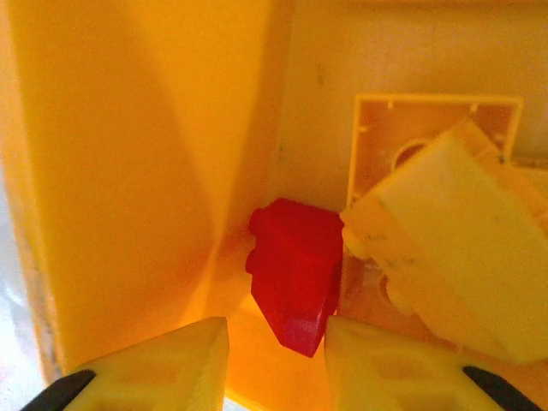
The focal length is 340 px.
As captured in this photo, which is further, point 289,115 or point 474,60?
point 289,115

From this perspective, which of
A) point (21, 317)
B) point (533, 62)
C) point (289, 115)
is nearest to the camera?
point (533, 62)

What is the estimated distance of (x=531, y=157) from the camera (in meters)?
0.09

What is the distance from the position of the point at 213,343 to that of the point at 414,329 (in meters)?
0.05

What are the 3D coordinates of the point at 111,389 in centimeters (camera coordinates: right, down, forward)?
(-2.7, 3.2, 5.8)

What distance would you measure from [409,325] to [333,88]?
2.74 inches

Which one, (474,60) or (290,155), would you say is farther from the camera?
(290,155)

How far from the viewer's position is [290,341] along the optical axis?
88 mm

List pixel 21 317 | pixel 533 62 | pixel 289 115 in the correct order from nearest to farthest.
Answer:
pixel 533 62 → pixel 289 115 → pixel 21 317

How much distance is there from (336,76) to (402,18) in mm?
22

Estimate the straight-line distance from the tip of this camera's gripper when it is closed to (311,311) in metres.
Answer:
0.01

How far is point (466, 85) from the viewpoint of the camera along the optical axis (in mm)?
87

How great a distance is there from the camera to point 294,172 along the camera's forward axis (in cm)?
10.7

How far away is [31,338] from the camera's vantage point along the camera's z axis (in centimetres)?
26.8

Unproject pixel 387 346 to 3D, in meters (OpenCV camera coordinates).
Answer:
(0.025, 0.030, 0.071)

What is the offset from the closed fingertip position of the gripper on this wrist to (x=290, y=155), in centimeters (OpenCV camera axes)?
(0.5, -5.2, 2.0)

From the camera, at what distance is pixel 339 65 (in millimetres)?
99

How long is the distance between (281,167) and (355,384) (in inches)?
2.62

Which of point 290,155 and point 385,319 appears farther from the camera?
point 290,155

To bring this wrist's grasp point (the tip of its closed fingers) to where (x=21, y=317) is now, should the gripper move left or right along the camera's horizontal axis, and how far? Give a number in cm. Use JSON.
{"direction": "left", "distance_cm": 19.9}

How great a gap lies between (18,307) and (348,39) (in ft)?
1.00

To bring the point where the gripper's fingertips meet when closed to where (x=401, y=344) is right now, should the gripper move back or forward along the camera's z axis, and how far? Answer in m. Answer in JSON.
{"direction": "back", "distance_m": 0.021}

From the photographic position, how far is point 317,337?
0.285 ft

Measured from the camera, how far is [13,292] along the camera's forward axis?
0.847ft

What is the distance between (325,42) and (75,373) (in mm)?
102

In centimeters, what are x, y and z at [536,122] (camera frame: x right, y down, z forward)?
(6.6, -2.1, 8.2)

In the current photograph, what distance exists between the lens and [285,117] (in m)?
0.11
